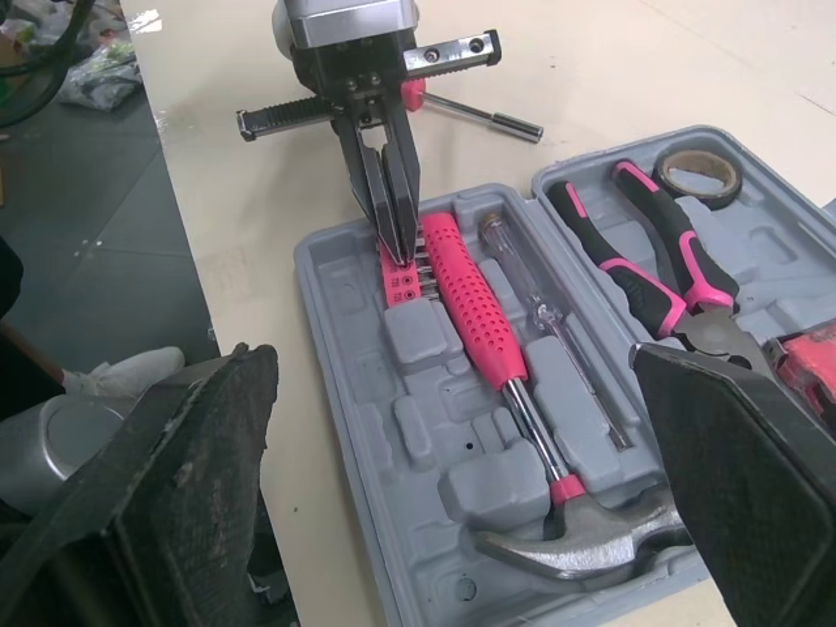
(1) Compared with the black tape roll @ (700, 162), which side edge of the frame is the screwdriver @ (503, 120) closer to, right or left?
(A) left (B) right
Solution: A
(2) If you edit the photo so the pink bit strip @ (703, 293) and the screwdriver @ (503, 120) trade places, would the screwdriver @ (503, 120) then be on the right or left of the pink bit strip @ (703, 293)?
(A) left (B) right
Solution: B
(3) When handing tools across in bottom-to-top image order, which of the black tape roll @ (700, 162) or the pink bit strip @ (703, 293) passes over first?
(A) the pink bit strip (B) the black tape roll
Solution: A
